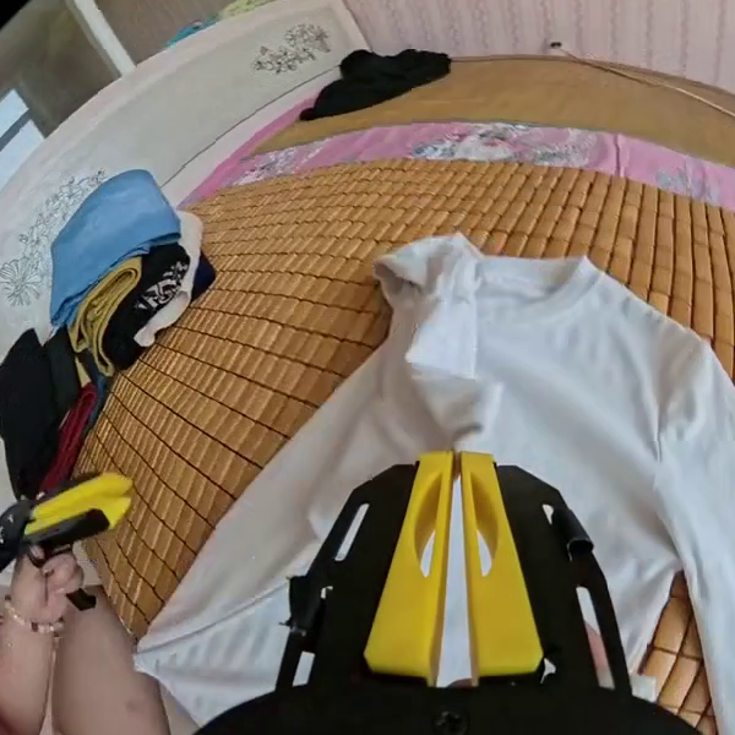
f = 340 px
Prompt: From the camera, how far is point 659,214 in centimeters?
Response: 27.7 centimetres.

Prompt: From the camera, how far is point 649,376 in centimeters?
Response: 18.6 centimetres.

Prompt: From the camera, how far is point 687,369 in centimeters?
Response: 16.9 centimetres.

Prompt: From the camera, how far is point 407,319 in centimeters?
Response: 28.9 centimetres.

Prompt: From the camera, how far is point 402,430 in centimeters?
Response: 24.3 centimetres.

